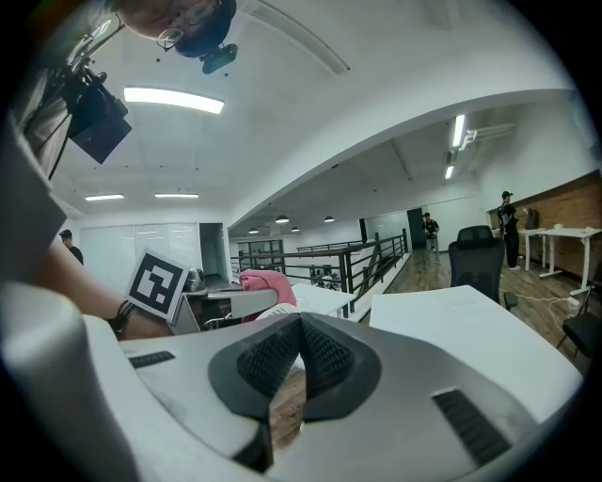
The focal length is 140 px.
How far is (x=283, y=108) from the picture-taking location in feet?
6.438

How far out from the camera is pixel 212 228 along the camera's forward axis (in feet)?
16.180

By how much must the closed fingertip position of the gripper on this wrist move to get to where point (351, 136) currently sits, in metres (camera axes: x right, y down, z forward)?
(0.586, -1.212, 1.239)

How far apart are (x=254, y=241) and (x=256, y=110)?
4811 millimetres

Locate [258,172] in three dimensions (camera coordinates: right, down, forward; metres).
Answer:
(-0.941, -1.479, 2.952)

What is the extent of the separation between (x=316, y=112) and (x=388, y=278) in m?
3.386

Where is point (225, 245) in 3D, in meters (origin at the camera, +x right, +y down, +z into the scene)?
(-2.593, 0.234, 4.577)

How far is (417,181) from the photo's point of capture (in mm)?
4200

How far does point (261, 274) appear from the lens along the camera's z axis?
234 mm

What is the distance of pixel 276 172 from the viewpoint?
246.5 centimetres

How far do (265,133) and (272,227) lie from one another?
4169 mm

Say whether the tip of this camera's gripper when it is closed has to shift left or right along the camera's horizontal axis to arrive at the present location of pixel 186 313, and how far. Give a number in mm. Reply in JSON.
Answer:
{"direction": "left", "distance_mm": 119}

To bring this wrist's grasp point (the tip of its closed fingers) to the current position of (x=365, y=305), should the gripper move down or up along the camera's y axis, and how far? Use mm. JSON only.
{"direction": "down", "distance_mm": 927}

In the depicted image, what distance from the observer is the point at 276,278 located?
0.233 metres

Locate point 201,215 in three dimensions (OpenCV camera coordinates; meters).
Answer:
(-3.270, -0.778, 4.134)

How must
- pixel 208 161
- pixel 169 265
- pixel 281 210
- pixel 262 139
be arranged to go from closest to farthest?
1. pixel 169 265
2. pixel 262 139
3. pixel 208 161
4. pixel 281 210

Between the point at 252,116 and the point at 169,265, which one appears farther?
the point at 252,116

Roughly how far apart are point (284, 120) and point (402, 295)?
297.0cm

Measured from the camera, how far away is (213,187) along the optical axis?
168.78 inches

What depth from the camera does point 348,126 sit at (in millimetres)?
1353

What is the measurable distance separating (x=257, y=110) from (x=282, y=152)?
923mm

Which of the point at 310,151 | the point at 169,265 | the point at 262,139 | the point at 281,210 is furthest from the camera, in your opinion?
the point at 281,210

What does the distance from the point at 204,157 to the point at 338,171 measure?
12.557ft

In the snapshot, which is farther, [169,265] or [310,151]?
[310,151]

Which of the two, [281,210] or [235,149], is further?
[281,210]

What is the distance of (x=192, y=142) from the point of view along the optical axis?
2.270 meters

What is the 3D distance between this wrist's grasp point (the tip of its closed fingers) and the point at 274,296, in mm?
116
